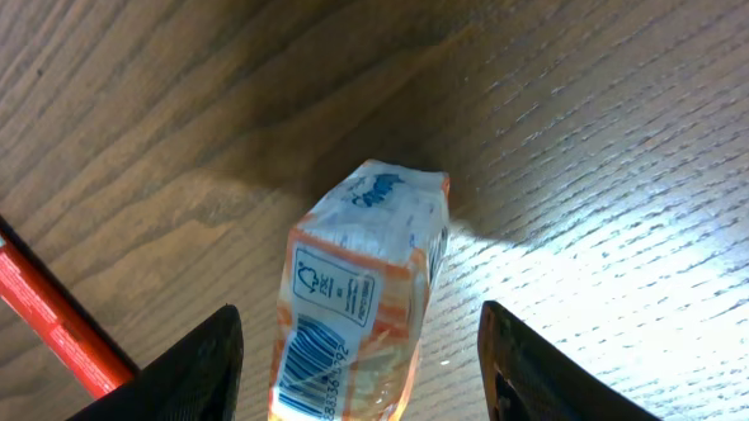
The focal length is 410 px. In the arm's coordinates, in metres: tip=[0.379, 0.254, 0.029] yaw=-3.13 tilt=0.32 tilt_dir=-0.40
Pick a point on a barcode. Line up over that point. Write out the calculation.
Barcode: pixel (316, 351)
Where the gripper would land: (353, 342)
Offset right in the image: about -0.003 m
Offset up in the image: about 0.008 m (as if seen from straight overhead; perspective puts the point's pixel below the landing spot)
Image right, in the arm's axes = (cos(yaw), sin(yaw)) = (cos(-3.13), sin(-3.13)) = (-1.000, -0.012)
Image up, in the arm's axes = (-sin(yaw), cos(yaw)) = (0.012, -1.000)
Move = offset right * image right + offset up * image up = -0.003 * (-1.000, -0.012) + 0.008 * (0.012, -1.000) = (0.003, -0.008) m
Target = tip + move = (0.379, 0.254) + (0.003, -0.008) = (0.382, 0.246) m
Length of the move = sqrt(0.003^2 + (-0.008)^2) = 0.009 m
Lined up already (within 0.02 m)? 0.009 < 0.02, so yes
